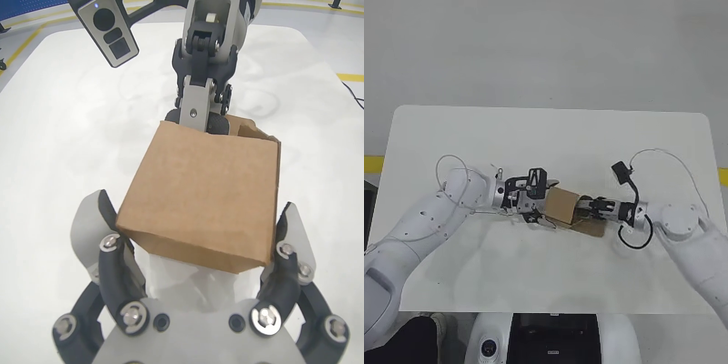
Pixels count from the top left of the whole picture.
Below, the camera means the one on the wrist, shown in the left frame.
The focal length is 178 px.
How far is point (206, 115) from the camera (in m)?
0.131
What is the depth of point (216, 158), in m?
0.106
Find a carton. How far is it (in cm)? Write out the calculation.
Position in the image: (205, 192)
Endpoints: (133, 179), (276, 212)
Apparent size = √((276 − 133)² + (212 − 179)²) = 147 px
True size ≈ 7.9 cm
Distance from the camera = focal length × true size ÷ apparent size = 178 × 7.9 ÷ 147 = 9.6 cm
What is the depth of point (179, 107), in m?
0.153
